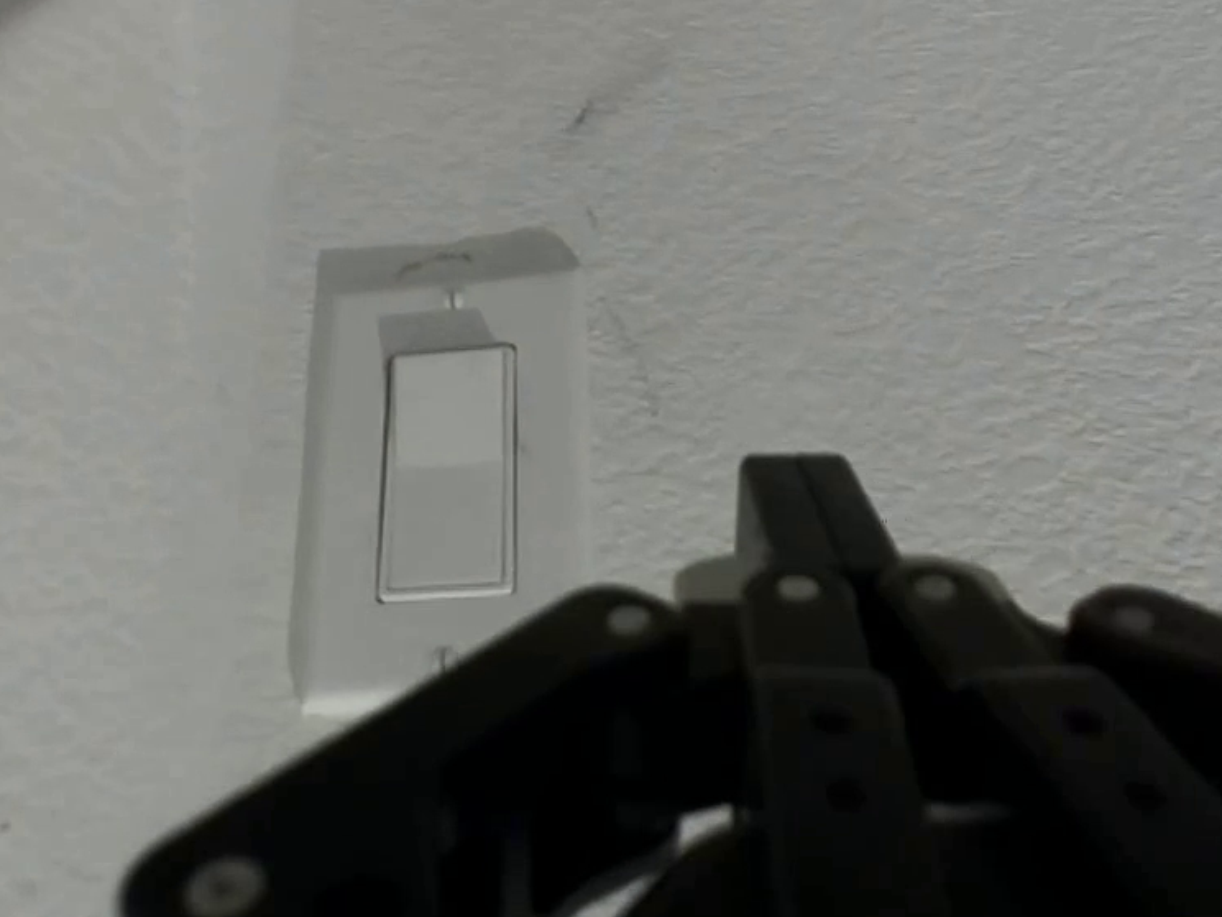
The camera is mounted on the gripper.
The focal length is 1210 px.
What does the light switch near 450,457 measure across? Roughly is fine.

33 millimeters

